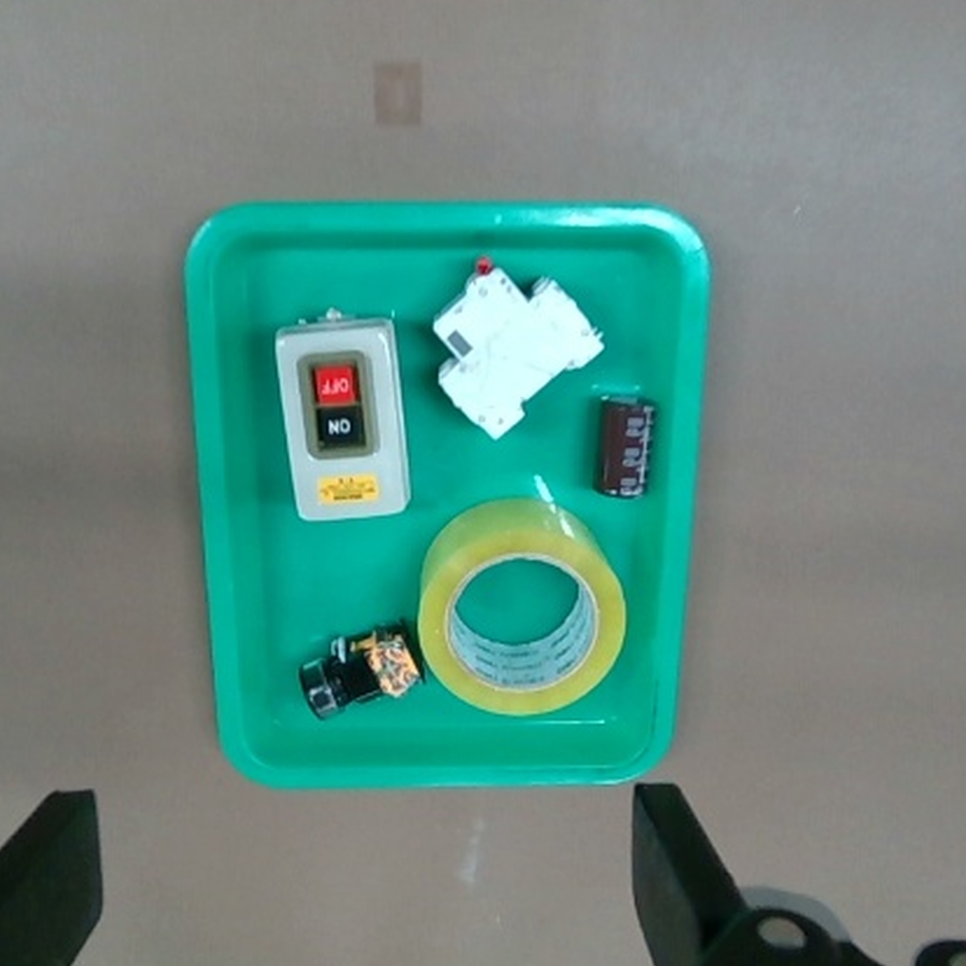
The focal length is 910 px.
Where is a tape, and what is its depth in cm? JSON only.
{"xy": [521, 680], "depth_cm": 49.8}
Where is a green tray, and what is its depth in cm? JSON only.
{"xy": [292, 582], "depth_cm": 52.2}
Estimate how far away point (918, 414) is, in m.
0.50
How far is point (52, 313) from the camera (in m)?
0.48
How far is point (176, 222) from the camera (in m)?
0.47
